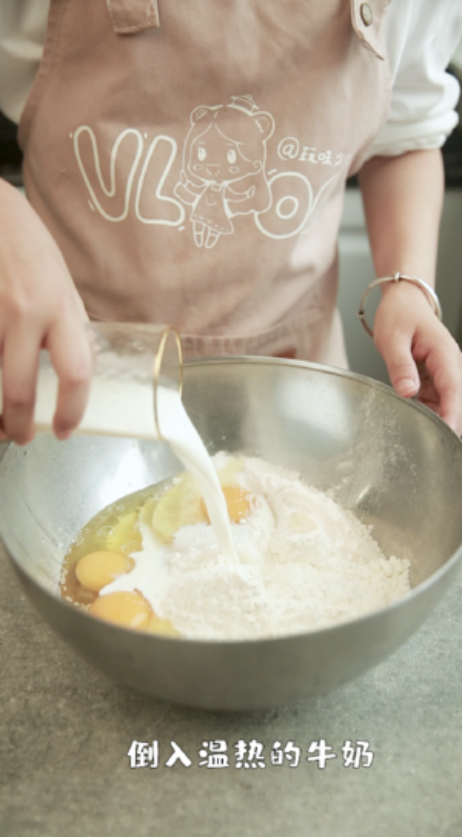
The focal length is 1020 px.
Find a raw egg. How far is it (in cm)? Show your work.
Pixel: (122, 609)
Endpoints: (91, 605), (151, 614)
Size in the image = sqrt((151 - 91)^2 + (614 - 605)^2) = 61 px
Real size: about 3.9 cm
Depth = focal length * real size / size in the image = 1020 * 3.9 / 61 = 65.2 cm
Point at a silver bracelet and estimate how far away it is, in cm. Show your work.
Pixel: (398, 279)
Endpoints: (359, 304), (433, 290)
Size in the image = sqrt((433 - 359)^2 + (304 - 290)^2) = 75 px
Real size: about 6.1 cm
Depth = focal length * real size / size in the image = 1020 * 6.1 / 75 = 83.0 cm
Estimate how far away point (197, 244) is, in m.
0.797
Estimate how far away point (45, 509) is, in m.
0.722
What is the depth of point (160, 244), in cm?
78.9
